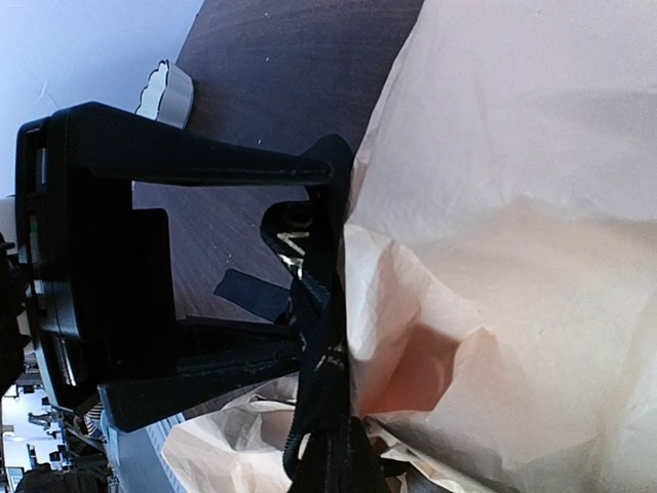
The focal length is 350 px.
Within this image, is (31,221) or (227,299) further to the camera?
(227,299)

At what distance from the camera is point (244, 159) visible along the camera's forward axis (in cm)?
9.3

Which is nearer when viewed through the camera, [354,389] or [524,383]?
[524,383]

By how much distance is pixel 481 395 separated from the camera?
0.224 feet

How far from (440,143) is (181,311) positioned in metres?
0.337

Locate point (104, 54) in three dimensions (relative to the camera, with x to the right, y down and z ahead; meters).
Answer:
(-0.382, -0.315, 0.432)

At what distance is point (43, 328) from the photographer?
0.267 ft

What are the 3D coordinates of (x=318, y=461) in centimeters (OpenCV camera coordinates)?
(-0.3, 4.9, 6.8)

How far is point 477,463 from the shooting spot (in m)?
0.061

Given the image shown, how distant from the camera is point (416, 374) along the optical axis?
0.096 meters

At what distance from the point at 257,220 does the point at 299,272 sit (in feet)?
0.512

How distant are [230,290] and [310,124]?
0.454 feet

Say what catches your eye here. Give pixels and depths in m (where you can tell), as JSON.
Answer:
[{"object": "paper", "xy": [513, 205]}, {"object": "ribbon", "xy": [318, 309], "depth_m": 0.103}]

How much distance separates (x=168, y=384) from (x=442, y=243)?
8.7cm

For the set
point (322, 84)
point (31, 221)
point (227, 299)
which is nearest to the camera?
point (31, 221)

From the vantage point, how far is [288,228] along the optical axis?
108 millimetres

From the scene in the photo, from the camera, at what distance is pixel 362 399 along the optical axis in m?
0.093

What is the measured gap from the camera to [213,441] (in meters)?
0.128
